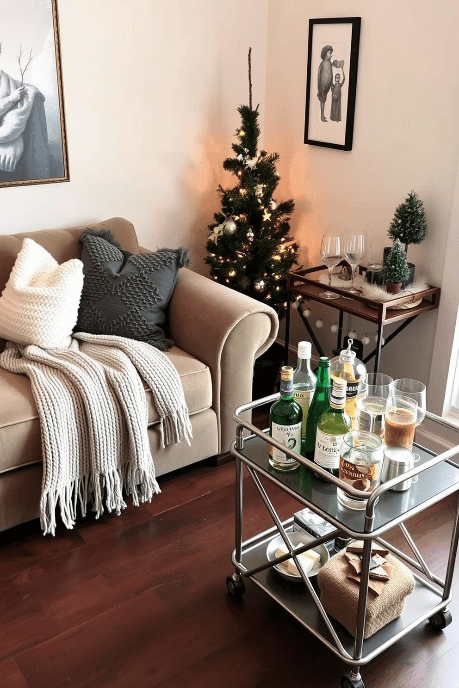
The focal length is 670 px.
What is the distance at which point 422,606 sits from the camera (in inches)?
75.0

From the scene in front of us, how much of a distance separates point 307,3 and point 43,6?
1.19m

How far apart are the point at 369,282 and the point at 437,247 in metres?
0.30

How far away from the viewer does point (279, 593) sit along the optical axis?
1.93 m

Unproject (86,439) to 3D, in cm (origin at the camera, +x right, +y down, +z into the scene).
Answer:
(-49, 33, 228)

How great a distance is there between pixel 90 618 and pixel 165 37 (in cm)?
247

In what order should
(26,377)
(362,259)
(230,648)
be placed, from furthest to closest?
1. (362,259)
2. (26,377)
3. (230,648)

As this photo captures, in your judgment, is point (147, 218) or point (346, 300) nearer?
point (346, 300)

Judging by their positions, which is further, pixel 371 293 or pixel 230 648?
pixel 371 293

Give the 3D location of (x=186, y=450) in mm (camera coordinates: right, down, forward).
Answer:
(-164, 410, 2578)

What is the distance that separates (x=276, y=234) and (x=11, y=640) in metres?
2.06

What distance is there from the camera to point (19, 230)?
2.95 meters

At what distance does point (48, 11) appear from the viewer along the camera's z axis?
2723 mm

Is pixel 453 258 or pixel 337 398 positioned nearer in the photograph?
pixel 337 398

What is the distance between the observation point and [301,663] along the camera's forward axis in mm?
1837

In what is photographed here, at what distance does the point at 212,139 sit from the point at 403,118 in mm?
1017

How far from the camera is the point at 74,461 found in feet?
7.38

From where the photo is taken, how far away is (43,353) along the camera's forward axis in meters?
2.42

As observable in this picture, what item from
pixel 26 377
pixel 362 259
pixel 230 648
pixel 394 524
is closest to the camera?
pixel 394 524

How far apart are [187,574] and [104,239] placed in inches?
56.2

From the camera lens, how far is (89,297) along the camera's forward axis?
2.63 metres

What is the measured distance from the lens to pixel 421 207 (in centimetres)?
271

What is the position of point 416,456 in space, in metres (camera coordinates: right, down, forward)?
(0.50, 0.30, 1.81)
